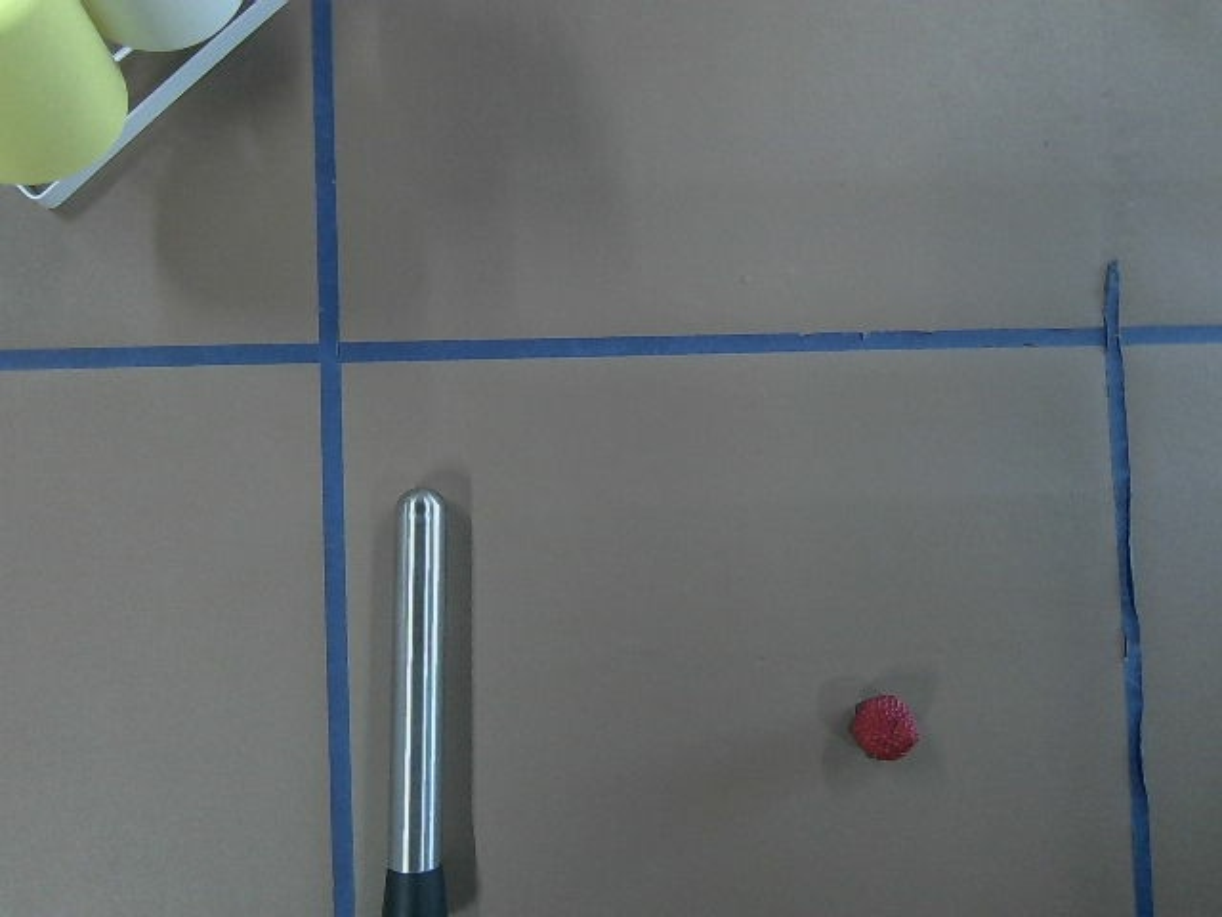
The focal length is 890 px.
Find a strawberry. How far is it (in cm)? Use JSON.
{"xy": [881, 725], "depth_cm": 41.9}
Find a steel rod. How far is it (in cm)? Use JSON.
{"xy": [415, 709], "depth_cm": 40.8}
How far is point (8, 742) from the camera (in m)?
0.408
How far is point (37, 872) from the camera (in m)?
0.406
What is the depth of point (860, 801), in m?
0.441
